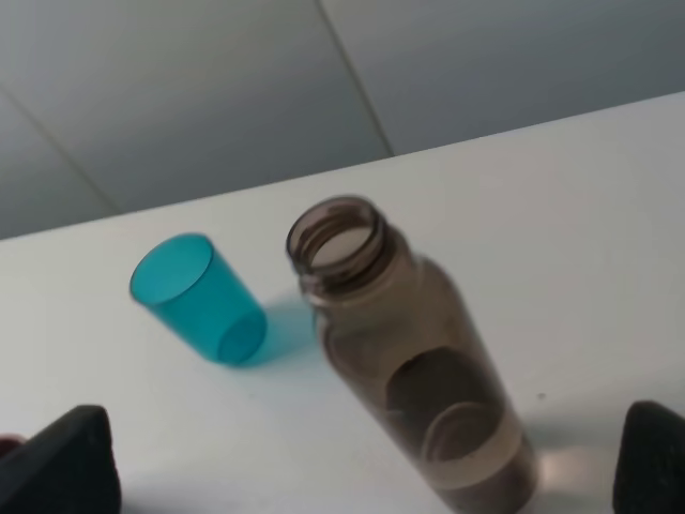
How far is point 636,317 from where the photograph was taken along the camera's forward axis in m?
0.399

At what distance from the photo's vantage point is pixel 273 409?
1.555 ft

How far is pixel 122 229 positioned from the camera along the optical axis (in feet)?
2.336

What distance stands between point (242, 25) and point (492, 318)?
1.277 feet

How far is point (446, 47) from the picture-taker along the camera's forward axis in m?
0.618

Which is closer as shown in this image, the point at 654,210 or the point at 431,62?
the point at 654,210

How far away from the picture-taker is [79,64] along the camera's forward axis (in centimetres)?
70.2

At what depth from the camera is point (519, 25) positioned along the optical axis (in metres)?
0.583

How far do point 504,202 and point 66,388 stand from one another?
1.365ft

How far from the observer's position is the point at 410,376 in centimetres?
27.1

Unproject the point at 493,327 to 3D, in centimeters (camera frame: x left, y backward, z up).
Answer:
(-10.4, -43.9, -4.5)

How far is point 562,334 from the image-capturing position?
1.355 feet

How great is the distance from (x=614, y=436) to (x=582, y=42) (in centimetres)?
37.0

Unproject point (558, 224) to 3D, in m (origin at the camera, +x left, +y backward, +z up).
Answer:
(-0.158, -0.470, 0.027)

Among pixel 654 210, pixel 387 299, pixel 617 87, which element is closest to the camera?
pixel 387 299

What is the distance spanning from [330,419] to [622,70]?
1.350 ft

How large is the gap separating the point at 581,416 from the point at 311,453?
174 millimetres

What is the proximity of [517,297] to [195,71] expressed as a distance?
0.431 metres

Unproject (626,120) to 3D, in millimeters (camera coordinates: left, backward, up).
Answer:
(-225, -512, 111)

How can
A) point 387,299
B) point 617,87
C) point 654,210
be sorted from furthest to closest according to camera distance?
1. point 617,87
2. point 654,210
3. point 387,299

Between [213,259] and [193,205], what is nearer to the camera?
[213,259]

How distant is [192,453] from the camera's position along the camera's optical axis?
481mm

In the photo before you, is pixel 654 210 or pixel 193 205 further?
pixel 193 205
